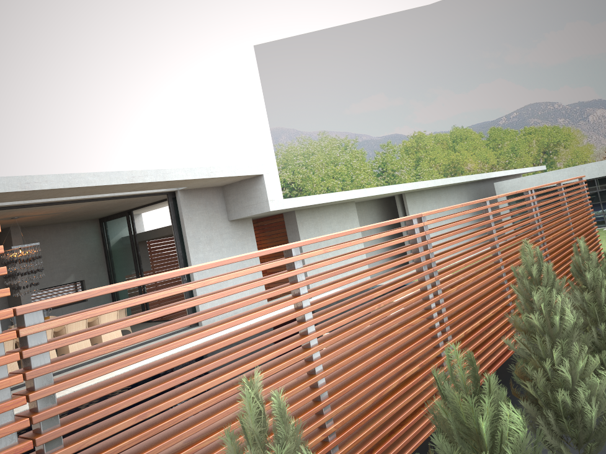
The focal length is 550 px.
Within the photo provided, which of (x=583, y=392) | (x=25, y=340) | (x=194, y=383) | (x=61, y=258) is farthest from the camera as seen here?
(x=61, y=258)

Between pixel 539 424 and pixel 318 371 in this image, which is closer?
pixel 318 371

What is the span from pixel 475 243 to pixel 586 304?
5.03ft

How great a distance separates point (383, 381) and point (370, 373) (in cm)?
18

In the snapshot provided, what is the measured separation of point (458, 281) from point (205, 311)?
11.2 feet

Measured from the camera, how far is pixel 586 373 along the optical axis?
4773 millimetres

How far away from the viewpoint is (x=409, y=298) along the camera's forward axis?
4.74 meters

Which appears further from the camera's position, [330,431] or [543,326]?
[543,326]

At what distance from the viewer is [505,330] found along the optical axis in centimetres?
617

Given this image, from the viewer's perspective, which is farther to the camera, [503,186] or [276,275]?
[503,186]

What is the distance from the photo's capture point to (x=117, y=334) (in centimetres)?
1229

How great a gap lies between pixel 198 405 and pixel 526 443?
1957 millimetres

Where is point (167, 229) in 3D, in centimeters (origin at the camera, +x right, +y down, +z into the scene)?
(-390, 6, 1586)

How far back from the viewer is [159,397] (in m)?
2.83

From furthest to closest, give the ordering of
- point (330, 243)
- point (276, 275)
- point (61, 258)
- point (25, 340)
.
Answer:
point (330, 243)
point (61, 258)
point (276, 275)
point (25, 340)

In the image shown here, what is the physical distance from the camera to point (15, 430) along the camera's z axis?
219 cm

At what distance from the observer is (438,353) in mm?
4881

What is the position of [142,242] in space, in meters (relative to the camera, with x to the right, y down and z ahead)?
(-5.16, 0.49, 17.86)

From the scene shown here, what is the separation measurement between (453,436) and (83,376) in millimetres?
2162

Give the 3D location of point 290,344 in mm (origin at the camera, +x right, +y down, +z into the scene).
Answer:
(-76, 720, 3448)

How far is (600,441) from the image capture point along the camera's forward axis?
4.83 meters

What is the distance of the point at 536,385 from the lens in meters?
4.85

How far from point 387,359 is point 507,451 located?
3.96 ft
